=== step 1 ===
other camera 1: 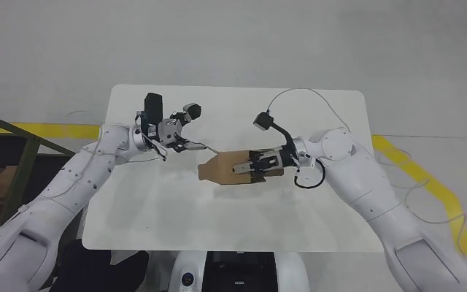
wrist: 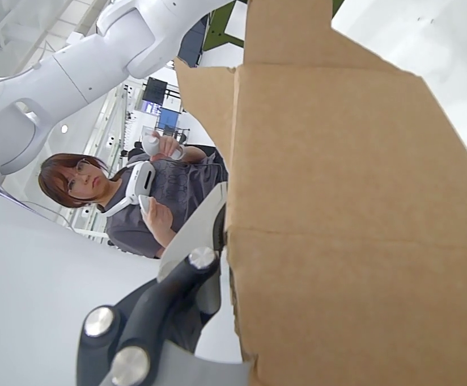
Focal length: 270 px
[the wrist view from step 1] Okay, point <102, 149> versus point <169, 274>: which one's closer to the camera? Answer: Point <169, 274>
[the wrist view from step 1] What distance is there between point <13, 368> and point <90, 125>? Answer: 593.3 cm
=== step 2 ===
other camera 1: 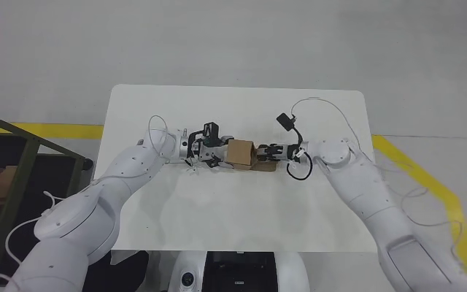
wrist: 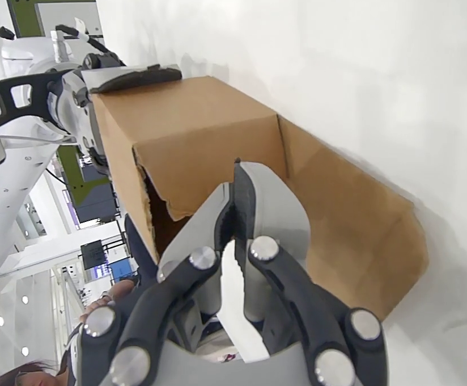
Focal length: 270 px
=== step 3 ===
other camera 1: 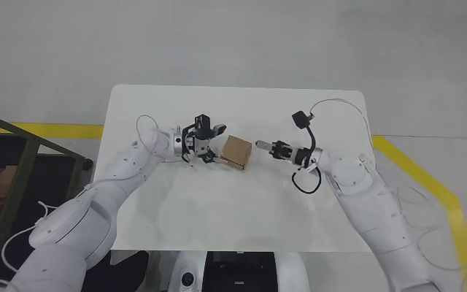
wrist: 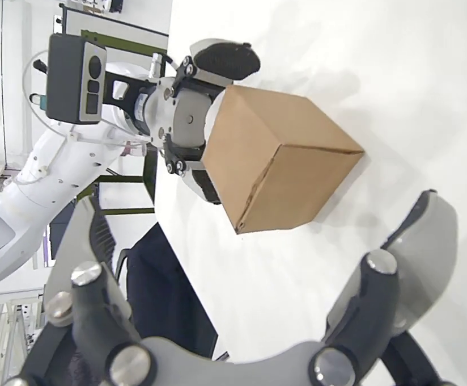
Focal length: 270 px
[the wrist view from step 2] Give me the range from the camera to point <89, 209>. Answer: 461.3 cm
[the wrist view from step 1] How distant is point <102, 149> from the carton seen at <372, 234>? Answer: 596.3 cm
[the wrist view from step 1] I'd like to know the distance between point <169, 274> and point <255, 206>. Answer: 3.4 cm
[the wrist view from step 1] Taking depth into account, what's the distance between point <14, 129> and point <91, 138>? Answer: 562.4 cm
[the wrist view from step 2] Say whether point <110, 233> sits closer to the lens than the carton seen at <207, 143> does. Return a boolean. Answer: False
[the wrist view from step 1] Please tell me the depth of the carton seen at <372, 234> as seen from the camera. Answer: 6.4 cm
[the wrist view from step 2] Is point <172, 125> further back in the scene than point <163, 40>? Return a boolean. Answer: False
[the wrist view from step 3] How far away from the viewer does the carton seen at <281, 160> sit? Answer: 16.8 cm
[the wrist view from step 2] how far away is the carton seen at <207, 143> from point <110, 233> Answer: 595.2 cm
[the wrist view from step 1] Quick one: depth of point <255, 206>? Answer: 6.8 cm
